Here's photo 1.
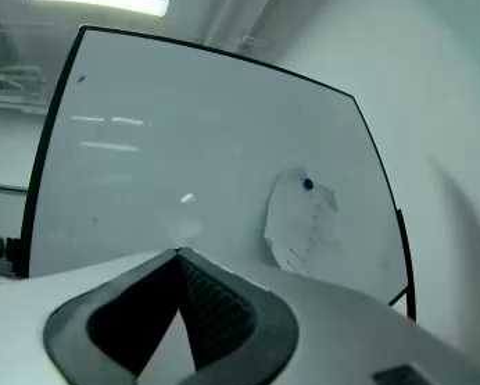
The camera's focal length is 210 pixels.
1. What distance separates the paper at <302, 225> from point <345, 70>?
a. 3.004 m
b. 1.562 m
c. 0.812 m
b
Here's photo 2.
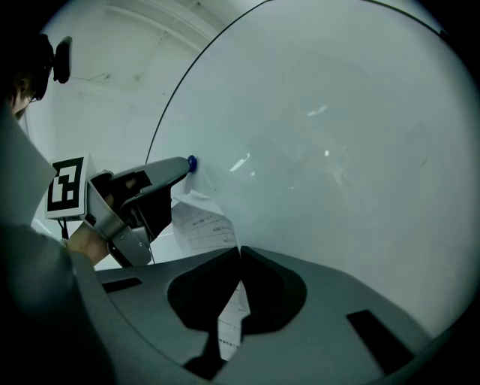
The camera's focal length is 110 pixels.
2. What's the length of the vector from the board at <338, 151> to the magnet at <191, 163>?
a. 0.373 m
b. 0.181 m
b
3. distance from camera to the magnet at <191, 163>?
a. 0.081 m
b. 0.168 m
b
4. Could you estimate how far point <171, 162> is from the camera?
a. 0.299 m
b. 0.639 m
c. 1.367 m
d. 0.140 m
d
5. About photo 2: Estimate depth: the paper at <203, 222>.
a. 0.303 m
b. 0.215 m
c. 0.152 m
c
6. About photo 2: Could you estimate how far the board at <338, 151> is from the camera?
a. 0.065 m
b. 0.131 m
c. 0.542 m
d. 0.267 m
a
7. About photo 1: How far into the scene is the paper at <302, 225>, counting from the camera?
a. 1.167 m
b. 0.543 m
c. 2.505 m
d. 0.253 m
b
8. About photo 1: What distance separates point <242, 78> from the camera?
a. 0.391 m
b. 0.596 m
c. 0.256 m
b
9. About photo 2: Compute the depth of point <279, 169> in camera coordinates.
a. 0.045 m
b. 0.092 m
b
